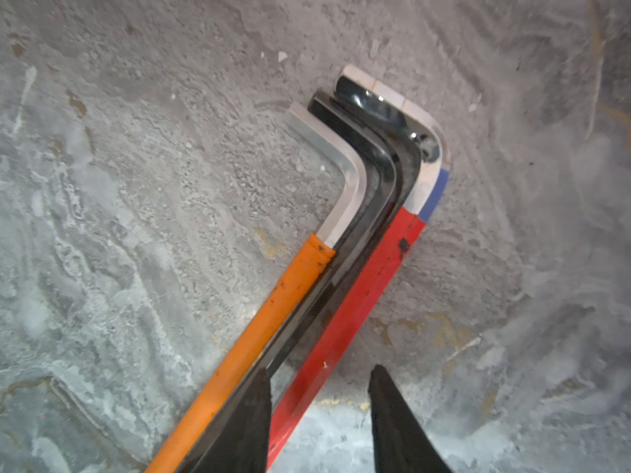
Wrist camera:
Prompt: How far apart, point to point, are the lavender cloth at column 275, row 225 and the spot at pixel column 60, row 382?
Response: No lavender cloth in view

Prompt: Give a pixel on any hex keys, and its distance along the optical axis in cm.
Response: column 384, row 164, 9.6 centimetres

